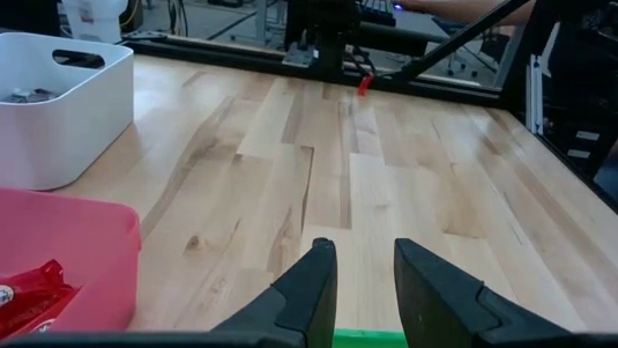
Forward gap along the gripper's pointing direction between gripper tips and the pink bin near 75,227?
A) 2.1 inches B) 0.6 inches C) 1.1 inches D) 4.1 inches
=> D) 4.1 inches
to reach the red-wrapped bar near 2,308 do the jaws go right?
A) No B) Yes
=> A) No
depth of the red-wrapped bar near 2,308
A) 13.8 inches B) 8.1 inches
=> B) 8.1 inches
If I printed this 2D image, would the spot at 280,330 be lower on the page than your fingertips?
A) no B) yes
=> B) yes
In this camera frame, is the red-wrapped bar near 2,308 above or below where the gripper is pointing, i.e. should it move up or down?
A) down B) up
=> A) down
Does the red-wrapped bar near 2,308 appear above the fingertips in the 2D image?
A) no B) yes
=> A) no
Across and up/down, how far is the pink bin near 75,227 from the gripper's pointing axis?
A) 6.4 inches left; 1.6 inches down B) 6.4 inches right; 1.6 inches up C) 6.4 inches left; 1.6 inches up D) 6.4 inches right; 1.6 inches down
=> A) 6.4 inches left; 1.6 inches down
